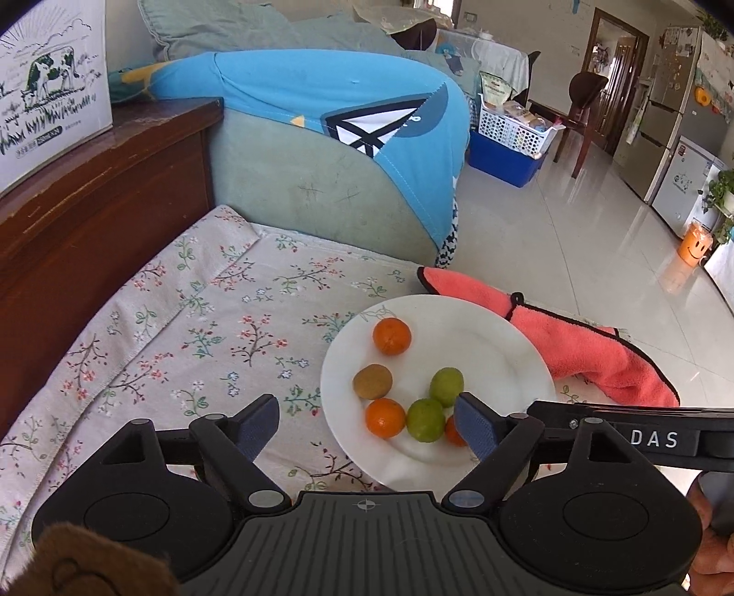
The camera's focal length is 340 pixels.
| farthest of the dark wooden cabinet at (92, 215) and the white plate at (496, 339) | white plate |
| the brown kiwi at (373, 381) z-depth (cm) | 26.0 |
| farther one between the pink towel at (573, 339) and the green fruit at (425, 420) | pink towel |
| distance from camera to the point at (581, 256) (cm) | 118.3 |
